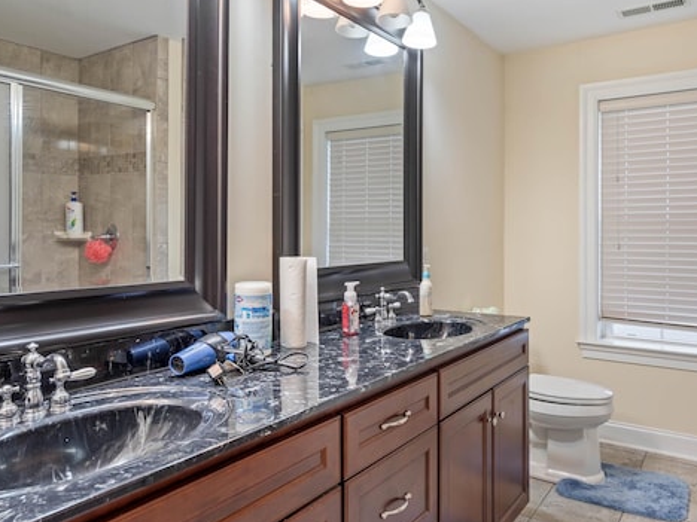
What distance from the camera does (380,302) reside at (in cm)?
217

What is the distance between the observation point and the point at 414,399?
1.44 m

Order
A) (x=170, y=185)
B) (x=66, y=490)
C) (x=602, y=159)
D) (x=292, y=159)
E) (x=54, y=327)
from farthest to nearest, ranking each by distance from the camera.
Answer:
(x=602, y=159) > (x=292, y=159) > (x=170, y=185) > (x=54, y=327) > (x=66, y=490)

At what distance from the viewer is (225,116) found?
1.55 metres

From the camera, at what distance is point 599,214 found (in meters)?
3.14

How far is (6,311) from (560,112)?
3039 millimetres

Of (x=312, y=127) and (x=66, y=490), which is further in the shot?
(x=312, y=127)

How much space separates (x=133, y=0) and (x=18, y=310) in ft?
2.59

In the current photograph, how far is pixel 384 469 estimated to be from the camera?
132cm

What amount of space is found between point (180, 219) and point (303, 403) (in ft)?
2.15

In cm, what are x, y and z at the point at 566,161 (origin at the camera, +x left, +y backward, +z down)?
(-132, -321, -60)

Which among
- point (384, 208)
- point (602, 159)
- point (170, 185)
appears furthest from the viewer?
point (602, 159)

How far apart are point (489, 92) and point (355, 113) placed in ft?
4.71

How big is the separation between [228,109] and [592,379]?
2.64m

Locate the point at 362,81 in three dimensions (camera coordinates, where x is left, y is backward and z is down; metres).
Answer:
(-0.06, -2.17, -0.72)

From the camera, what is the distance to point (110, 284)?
1.33 meters

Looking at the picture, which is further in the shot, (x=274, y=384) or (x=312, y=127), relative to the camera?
(x=312, y=127)

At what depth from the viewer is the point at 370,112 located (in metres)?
2.22

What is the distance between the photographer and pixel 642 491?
2.49 m

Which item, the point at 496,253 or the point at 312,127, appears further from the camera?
the point at 496,253

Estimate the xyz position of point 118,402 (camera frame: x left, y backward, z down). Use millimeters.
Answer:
(457, -1126, 282)

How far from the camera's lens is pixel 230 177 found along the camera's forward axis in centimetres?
161

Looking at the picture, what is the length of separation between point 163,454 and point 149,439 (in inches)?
11.0
